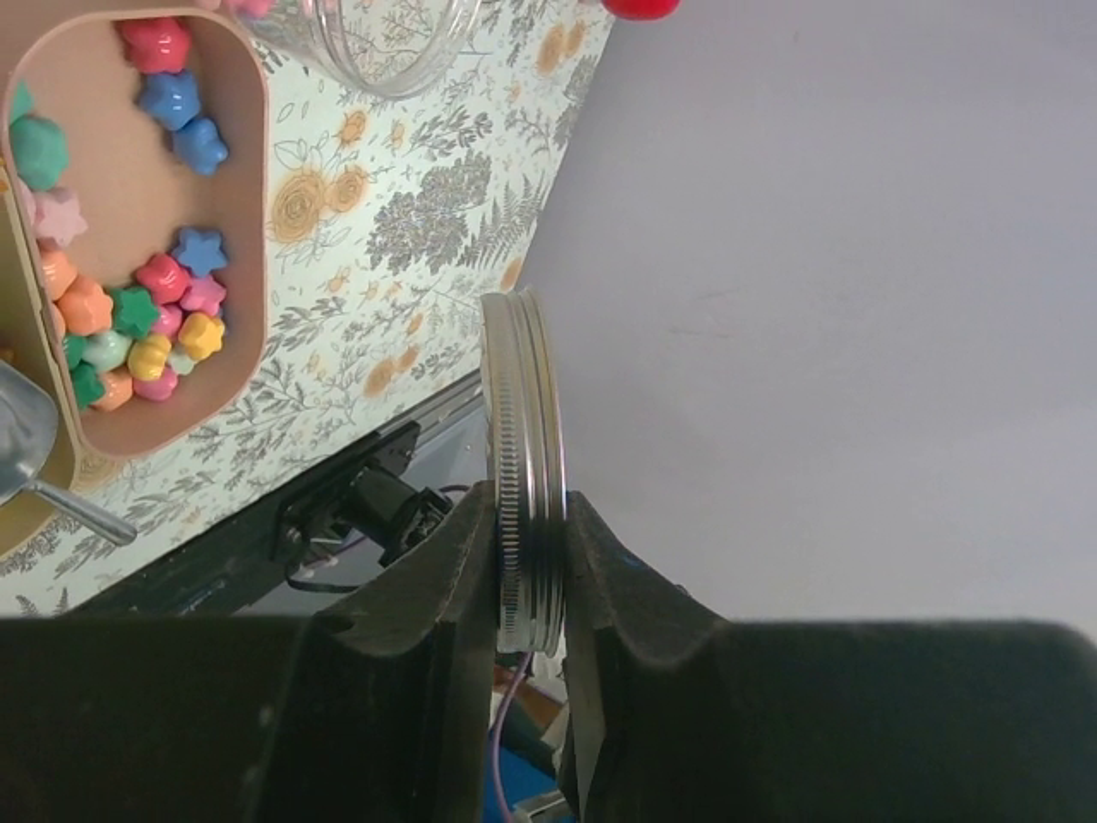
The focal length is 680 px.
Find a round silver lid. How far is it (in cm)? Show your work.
Location: (516, 367)
Endpoints: (515, 292), (536, 650)
Apparent size = √((536 − 515)² + (650 − 292)²) = 359 px
True size ≈ 7.3 cm
Distance from the camera = focal length × true size / apparent size = 680 × 7.3 / 359 = 13.8 cm
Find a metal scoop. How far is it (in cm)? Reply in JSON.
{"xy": [28, 412], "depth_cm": 23.7}
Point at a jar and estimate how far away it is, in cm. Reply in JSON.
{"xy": [383, 47], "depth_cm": 37.1}
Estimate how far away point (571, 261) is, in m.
0.771
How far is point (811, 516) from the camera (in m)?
0.769
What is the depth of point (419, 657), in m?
0.047
